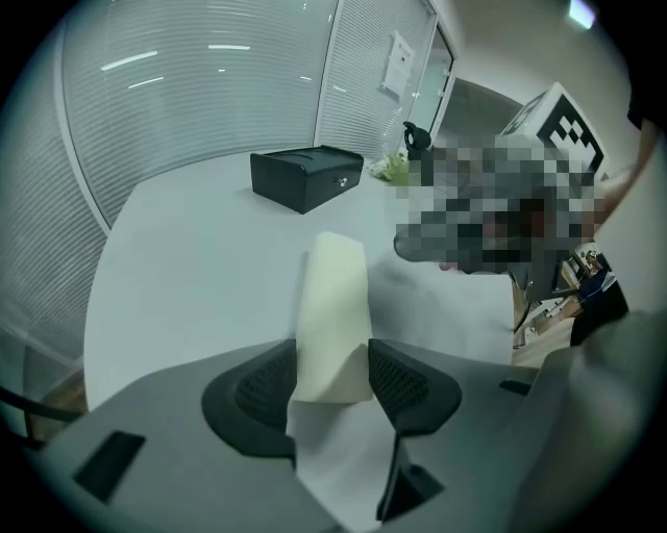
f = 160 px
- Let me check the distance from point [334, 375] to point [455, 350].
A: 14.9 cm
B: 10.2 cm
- A: 14.9 cm
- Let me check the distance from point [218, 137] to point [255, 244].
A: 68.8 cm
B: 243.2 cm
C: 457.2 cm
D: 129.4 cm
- A: 68.8 cm
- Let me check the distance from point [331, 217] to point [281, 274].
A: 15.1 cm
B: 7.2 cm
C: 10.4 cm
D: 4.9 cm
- A: 15.1 cm
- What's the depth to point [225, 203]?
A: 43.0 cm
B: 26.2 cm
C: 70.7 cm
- B: 26.2 cm
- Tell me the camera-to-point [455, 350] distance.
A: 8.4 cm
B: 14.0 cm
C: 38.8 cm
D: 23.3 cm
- B: 14.0 cm
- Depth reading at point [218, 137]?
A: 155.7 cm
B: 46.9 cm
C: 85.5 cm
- B: 46.9 cm
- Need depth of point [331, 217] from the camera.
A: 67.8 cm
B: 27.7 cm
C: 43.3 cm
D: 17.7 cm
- B: 27.7 cm
